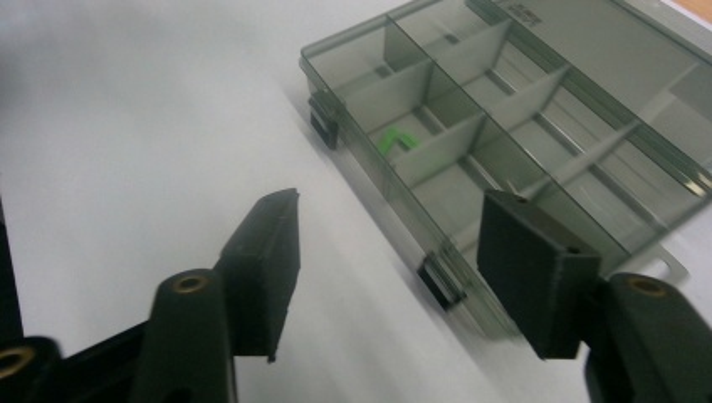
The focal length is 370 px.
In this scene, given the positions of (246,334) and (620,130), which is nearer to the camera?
(246,334)

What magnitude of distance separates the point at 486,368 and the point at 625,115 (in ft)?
0.500

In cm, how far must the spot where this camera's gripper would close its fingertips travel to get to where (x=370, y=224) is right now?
10.1

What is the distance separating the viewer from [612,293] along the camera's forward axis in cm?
6.5

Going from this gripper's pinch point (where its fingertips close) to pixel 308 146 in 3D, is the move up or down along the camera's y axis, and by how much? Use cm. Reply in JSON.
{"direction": "up", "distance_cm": 4.2}

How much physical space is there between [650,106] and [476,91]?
0.116 metres

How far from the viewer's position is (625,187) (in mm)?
217

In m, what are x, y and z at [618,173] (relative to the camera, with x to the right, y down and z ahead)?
(0.161, -0.017, 0.221)

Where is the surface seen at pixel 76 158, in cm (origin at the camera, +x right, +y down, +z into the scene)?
(-18.4, -2.8, 23.9)

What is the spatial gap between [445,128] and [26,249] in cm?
26.4

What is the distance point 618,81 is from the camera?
0.836 ft

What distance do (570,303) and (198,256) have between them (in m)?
0.189

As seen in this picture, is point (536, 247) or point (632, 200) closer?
point (536, 247)

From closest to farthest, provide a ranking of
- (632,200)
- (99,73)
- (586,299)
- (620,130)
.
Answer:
1. (586,299)
2. (620,130)
3. (632,200)
4. (99,73)

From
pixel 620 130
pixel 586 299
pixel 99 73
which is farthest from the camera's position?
pixel 99 73

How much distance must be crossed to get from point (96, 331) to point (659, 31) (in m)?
0.422

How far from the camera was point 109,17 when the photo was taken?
0.981 feet

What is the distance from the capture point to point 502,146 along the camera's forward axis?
0.196m

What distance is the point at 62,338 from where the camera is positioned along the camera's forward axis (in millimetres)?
189

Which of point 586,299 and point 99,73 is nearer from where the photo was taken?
point 586,299

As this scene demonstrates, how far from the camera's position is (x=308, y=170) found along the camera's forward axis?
23.0cm

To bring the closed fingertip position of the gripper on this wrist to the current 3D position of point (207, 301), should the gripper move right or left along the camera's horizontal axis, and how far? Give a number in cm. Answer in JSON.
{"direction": "left", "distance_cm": 3.4}

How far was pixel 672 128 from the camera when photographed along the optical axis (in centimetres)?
23.6

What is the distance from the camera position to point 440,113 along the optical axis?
23.6 cm

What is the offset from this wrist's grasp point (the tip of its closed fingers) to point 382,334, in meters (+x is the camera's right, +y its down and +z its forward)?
(0.005, 0.062, 0.073)

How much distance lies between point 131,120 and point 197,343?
0.821ft

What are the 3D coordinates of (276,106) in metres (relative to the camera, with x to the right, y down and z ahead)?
(-0.055, -0.066, 0.253)
